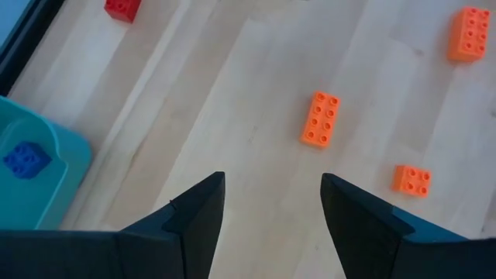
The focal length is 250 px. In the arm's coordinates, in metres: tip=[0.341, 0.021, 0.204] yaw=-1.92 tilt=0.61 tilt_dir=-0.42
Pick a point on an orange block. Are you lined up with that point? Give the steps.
Orange block: pixel (322, 113)
Going straight down, the gripper lands at: (251, 200)
Offset right in the picture ≈ 0.085 m
Offset up in the picture ≈ 0.101 m
Picture right, in the arm's axes = (cos(yaw), sin(yaw)) = (cos(-1.92), sin(-1.92)) = (-0.342, -0.940)
Picture up, in the arm's axes = (-sin(yaw), cos(yaw)) = (0.940, -0.342)
Move = offset right × picture right + offset up × picture up = 0.085 × (-0.342, -0.940) + 0.101 × (0.940, -0.342) = (0.066, -0.114) m
Goal = tip + move = (0.341, 0.021) + (0.066, -0.114) = (0.407, -0.093) m
Length of the move = √(0.066² + (-0.114)²) = 0.132 m
Lined up (within 0.02 m)? 0.132 ≥ 0.02, so no
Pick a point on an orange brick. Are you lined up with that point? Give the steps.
Orange brick: pixel (412, 177)
Going straight down, the gripper lands at: (251, 200)
Offset right in the picture ≈ 0.189 m
Offset up in the picture ≈ 0.024 m
Picture right, in the arm's axes = (cos(yaw), sin(yaw)) = (cos(-1.92), sin(-1.92)) = (-0.342, -0.940)
Picture up, in the arm's axes = (-sin(yaw), cos(yaw)) = (0.940, -0.342)
Move = offset right × picture right + offset up × picture up = 0.189 × (-0.342, -0.940) + 0.024 × (0.940, -0.342) = (-0.042, -0.186) m
Goal = tip + move = (0.341, 0.021) + (-0.042, -0.186) = (0.299, -0.165) m
Length of the move = √((-0.042)² + (-0.186)²) = 0.191 m
Lined up (within 0.02 m)? 0.191 ≥ 0.02, so no
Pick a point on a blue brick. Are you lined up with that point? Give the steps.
Blue brick: pixel (26, 160)
Going straight down, the gripper lands at: (251, 200)
Offset right in the picture ≈ -0.265 m
Offset up in the picture ≈ 0.045 m
Picture right, in the arm's axes = (cos(yaw), sin(yaw)) = (cos(-1.92), sin(-1.92)) = (-0.342, -0.940)
Picture up, in the arm's axes = (-sin(yaw), cos(yaw)) = (0.940, -0.342)
Move = offset right × picture right + offset up × picture up = -0.265 × (-0.342, -0.940) + 0.045 × (0.940, -0.342) = (0.133, 0.234) m
Goal = tip + move = (0.341, 0.021) + (0.133, 0.234) = (0.474, 0.255) m
Length of the move = √(0.133² + 0.234²) = 0.269 m
Lined up (within 0.02 m)? 0.269 ≥ 0.02, so no
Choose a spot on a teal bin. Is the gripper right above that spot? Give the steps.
Teal bin: pixel (36, 198)
Going straight down, the gripper lands at: (251, 200)
Offset right in the picture ≈ -0.266 m
Offset up in the picture ≈ 0.003 m
Picture right, in the arm's axes = (cos(yaw), sin(yaw)) = (cos(-1.92), sin(-1.92)) = (-0.342, -0.940)
Picture up, in the arm's axes = (-sin(yaw), cos(yaw)) = (0.940, -0.342)
Move = offset right × picture right + offset up × picture up = -0.266 × (-0.342, -0.940) + 0.003 × (0.940, -0.342) = (0.094, 0.249) m
Goal = tip + move = (0.341, 0.021) + (0.094, 0.249) = (0.435, 0.270) m
Length of the move = √(0.094² + 0.249²) = 0.266 m
Lined up (within 0.02 m)? 0.266 ≥ 0.02, so no
